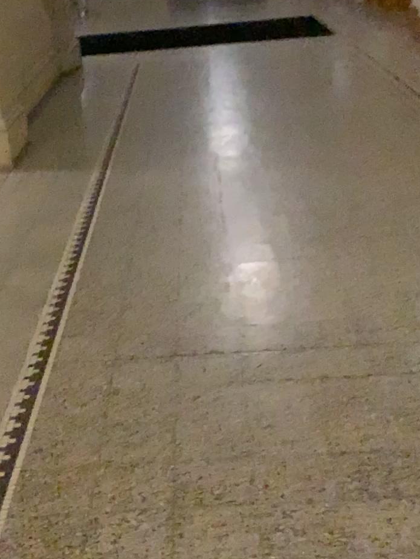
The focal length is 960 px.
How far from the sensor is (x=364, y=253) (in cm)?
377

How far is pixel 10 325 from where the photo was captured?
3.38 meters

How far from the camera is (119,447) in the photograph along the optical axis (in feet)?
8.51

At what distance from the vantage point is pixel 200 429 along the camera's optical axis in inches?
104

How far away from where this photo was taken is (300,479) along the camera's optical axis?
95.0 inches

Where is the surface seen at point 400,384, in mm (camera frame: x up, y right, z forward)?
(-293, 540, 2816)

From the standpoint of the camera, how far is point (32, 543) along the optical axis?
7.32 feet

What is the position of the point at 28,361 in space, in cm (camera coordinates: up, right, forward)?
(-26, -58, 310)

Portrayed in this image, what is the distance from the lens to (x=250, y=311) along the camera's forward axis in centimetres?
335

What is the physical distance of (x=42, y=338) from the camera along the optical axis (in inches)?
128

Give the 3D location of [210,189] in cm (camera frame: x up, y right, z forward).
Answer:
(44, 0, 465)

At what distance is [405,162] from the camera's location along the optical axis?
487 cm
